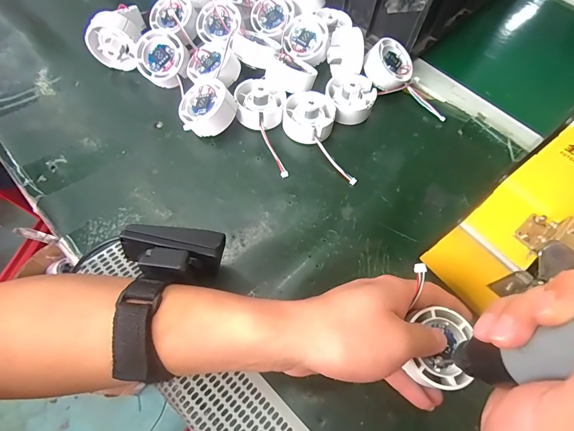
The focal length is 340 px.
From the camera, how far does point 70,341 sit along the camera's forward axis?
0.643ft

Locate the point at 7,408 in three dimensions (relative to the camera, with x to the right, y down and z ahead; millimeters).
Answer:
(-719, 497, 859)

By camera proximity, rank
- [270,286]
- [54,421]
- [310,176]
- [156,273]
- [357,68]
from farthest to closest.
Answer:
1. [54,421]
2. [357,68]
3. [310,176]
4. [270,286]
5. [156,273]

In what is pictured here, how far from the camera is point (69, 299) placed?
0.667 ft

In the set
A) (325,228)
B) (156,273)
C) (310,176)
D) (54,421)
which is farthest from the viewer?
(54,421)

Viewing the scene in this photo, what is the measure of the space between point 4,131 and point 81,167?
0.340 feet

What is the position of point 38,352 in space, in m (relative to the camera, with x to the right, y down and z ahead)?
(-0.147, 0.081, 0.198)

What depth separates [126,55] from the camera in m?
0.381

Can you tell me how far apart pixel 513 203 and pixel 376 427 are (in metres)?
0.188

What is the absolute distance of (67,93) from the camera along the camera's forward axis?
0.375 metres

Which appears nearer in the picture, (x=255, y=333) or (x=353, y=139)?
(x=255, y=333)

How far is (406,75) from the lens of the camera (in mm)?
389

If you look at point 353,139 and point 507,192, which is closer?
point 507,192

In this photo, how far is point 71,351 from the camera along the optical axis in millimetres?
197

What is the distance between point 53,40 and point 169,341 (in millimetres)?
426

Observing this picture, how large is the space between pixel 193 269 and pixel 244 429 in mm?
117

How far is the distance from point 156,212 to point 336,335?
0.205m

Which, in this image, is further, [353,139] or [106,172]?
[353,139]

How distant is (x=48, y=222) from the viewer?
0.980ft

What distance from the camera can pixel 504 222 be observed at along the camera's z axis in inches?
9.24

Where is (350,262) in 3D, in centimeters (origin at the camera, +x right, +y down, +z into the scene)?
(5.5, 4.1, 29.3)

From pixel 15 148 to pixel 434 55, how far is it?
0.660 m

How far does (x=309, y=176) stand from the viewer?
0.341 meters
